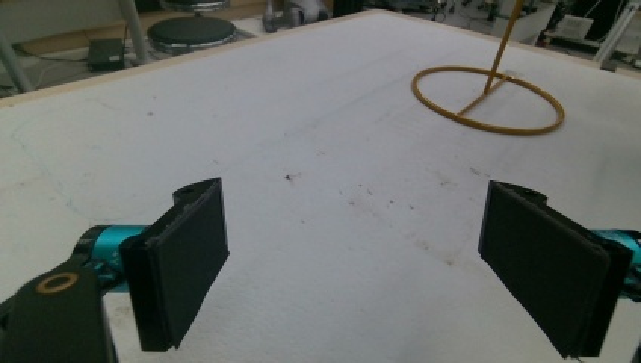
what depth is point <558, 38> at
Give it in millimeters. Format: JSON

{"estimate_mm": 2430}

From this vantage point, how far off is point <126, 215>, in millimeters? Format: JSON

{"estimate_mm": 204}

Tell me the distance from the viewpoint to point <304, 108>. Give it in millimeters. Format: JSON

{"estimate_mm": 322}

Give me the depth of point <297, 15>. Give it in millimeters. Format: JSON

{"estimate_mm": 2281}

